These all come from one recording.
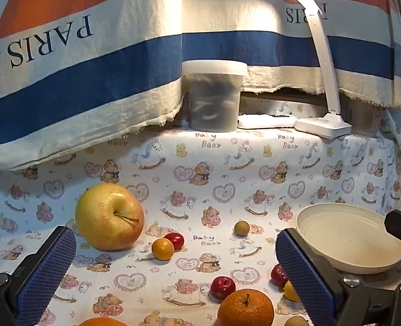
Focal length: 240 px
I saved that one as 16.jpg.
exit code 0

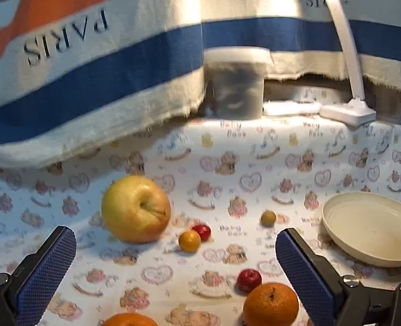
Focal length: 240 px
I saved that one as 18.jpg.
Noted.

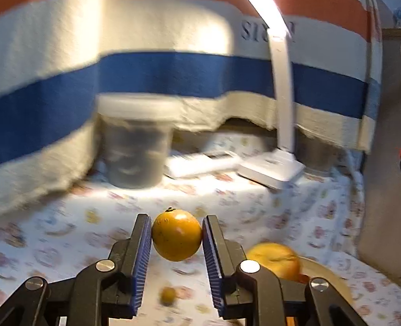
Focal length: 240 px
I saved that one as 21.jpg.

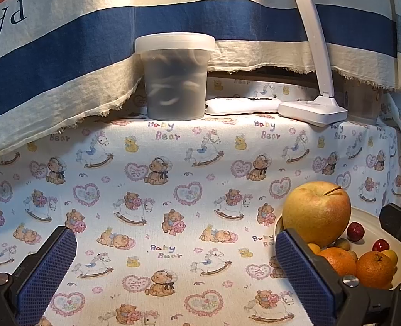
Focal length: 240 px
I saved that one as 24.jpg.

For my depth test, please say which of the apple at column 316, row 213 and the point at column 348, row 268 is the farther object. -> The apple at column 316, row 213
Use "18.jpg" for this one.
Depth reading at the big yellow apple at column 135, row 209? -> 0.27 meters
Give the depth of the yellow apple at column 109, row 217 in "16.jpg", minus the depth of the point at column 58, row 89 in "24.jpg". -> 0.05 meters
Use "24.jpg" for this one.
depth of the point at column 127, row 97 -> 0.27 meters
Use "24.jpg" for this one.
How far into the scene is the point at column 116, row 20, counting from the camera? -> 0.21 meters
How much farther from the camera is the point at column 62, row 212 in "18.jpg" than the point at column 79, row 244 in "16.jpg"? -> 0.05 meters
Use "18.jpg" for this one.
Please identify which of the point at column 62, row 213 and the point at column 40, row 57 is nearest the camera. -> The point at column 40, row 57
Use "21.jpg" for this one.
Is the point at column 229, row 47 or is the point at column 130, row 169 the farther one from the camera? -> The point at column 229, row 47
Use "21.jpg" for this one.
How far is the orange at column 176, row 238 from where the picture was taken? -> 0.11 meters
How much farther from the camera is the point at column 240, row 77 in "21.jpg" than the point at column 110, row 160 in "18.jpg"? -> 0.06 meters
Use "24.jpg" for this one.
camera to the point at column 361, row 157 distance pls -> 0.35 meters
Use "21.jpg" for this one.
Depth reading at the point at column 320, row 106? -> 0.34 meters
